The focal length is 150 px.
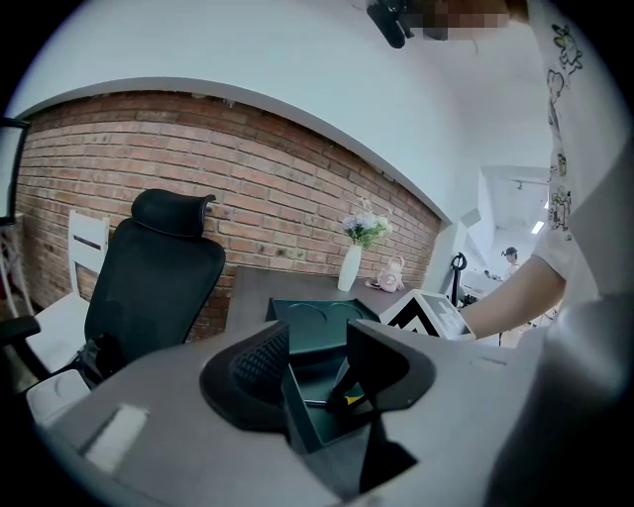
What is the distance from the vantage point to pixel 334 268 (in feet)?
2.714

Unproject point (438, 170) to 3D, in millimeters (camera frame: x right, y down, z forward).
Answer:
(916, -603, 873)

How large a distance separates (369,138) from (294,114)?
13.90 inches

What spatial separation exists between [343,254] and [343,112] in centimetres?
70.0

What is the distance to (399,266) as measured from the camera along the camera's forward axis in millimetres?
754

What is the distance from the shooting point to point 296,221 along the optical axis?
67.4cm

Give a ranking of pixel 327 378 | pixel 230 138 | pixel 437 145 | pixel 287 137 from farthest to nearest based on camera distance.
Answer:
pixel 437 145, pixel 287 137, pixel 230 138, pixel 327 378

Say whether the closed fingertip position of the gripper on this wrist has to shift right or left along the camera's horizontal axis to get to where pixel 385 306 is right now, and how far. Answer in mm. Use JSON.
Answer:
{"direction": "right", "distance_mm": 282}

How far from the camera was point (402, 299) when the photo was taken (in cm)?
14.6

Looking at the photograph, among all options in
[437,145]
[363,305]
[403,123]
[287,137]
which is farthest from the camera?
[437,145]

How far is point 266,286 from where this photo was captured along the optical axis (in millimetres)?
506

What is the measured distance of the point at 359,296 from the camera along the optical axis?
62.9cm

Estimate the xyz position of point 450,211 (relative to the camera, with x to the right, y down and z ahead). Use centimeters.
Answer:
(120.6, -35.3, 107.5)

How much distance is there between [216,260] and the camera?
352 mm

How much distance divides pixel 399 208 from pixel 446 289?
1.080 metres

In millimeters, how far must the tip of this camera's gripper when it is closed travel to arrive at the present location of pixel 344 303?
286

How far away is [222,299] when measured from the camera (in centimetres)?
60.5

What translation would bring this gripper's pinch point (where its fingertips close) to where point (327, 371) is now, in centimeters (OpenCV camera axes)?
(1.0, 16.8, 11.7)

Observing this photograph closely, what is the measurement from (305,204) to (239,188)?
295 millimetres

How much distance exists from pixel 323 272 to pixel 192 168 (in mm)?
772

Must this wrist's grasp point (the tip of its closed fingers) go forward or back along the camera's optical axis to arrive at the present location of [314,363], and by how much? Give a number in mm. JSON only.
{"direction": "forward", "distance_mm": 118}

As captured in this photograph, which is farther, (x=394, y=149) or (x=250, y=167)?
(x=394, y=149)

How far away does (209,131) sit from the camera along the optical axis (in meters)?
0.423

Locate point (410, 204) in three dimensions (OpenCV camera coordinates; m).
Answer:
(0.702, -0.345, 0.998)

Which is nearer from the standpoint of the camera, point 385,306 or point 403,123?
point 385,306

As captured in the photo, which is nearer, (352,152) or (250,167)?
(250,167)

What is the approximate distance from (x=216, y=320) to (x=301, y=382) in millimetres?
636
